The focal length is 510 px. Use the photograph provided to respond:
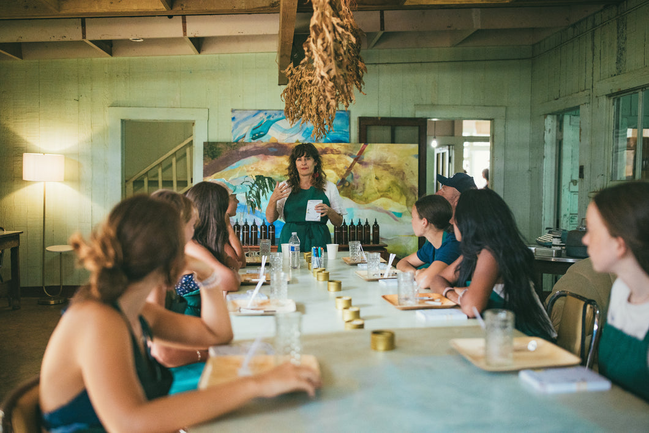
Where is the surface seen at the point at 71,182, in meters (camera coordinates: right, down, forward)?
(-3.12, -0.42, 6.30)

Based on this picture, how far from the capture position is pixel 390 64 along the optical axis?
21.0 ft

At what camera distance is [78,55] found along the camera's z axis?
6.14m

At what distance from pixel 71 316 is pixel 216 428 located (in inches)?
16.9

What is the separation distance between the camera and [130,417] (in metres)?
1.11

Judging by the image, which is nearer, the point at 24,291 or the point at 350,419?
the point at 350,419

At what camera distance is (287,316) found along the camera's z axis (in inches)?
57.9

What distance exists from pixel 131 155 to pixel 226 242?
22.5 ft

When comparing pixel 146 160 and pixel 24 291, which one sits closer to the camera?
pixel 24 291

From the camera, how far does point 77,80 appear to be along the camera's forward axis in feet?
20.5

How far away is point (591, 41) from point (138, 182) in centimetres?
708

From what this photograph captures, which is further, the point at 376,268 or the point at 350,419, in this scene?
the point at 376,268

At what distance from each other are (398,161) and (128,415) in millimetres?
5437

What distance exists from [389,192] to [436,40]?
1935mm

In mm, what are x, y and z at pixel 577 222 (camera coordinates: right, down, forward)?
(2909, 70, 5871)

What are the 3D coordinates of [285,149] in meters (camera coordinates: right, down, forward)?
(-0.47, -0.81, 6.12)

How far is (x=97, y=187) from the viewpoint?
6.32 m

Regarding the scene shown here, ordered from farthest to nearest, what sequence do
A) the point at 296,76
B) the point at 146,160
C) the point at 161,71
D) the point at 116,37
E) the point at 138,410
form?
the point at 146,160, the point at 161,71, the point at 116,37, the point at 296,76, the point at 138,410

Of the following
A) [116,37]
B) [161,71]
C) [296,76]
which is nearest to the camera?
[296,76]

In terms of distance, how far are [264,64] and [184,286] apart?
14.4 feet

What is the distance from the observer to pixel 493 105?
254 inches

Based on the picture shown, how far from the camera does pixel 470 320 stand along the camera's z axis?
209 centimetres

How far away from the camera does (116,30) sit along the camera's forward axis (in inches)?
205
